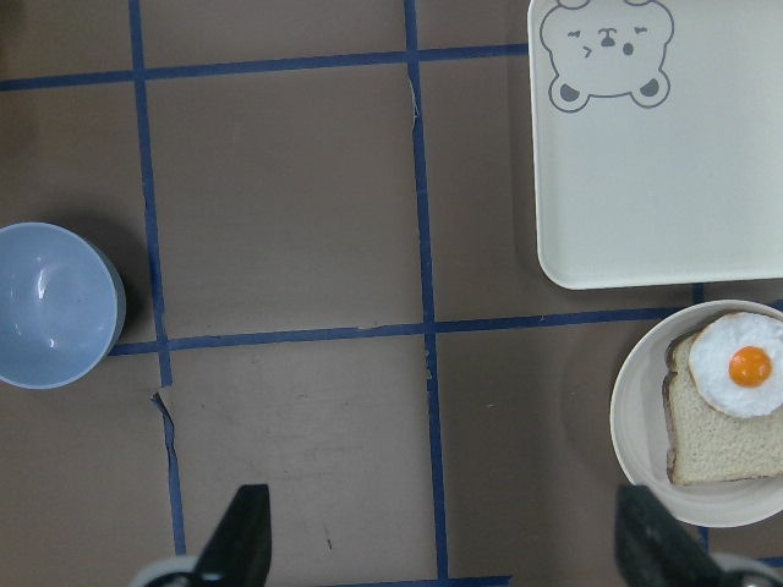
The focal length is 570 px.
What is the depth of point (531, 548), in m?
0.52
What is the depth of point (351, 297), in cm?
50.5
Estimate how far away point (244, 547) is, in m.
0.12
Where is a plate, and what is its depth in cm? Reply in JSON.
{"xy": [729, 504], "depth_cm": 49.8}
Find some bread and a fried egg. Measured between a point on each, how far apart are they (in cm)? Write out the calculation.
Bread: pixel (713, 445), depth: about 48.9 cm
Fried egg: pixel (735, 361), depth: about 47.7 cm
Difference across the image: about 7.5 cm
Depth difference = 48.9 - 47.7 = 1.2 cm
Total distance = sqrt(difference across the image^2 + depth difference^2) = sqrt(7.5^2 + 1.2^2) = 7.6 cm
